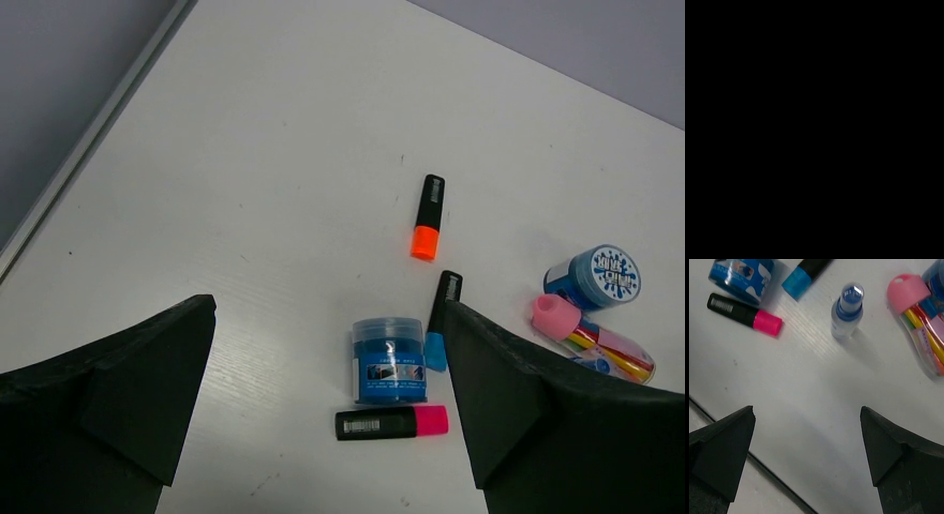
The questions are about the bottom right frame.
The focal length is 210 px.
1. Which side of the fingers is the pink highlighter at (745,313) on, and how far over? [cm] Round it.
left: 9 cm
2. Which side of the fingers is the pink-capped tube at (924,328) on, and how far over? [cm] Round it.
right: 13 cm
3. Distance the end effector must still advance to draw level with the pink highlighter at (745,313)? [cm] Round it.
16 cm
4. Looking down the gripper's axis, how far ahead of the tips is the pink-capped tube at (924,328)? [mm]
124 mm
